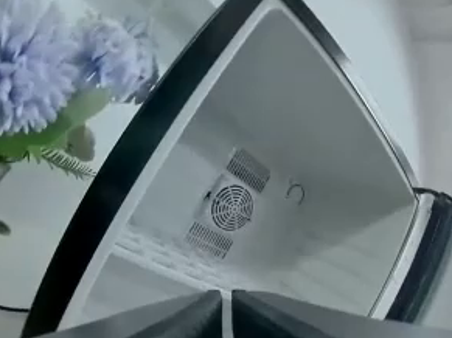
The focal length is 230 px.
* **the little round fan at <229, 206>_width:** 8.3 centimeters
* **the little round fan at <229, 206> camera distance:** 40.5 centimeters
